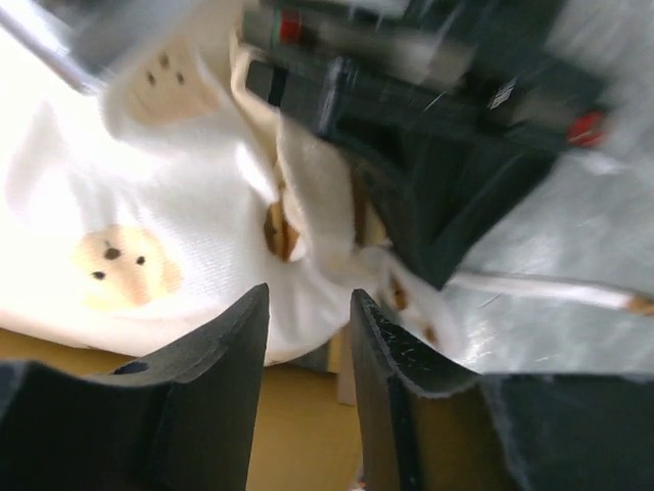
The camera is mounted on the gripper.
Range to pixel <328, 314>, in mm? 173 millimeters
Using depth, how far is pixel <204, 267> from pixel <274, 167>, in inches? 2.0 inches
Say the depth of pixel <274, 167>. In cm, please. 16.7 centimeters
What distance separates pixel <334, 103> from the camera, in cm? 8.6 centimeters
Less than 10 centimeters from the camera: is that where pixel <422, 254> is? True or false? False
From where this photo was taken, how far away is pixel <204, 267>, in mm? 155 millimeters
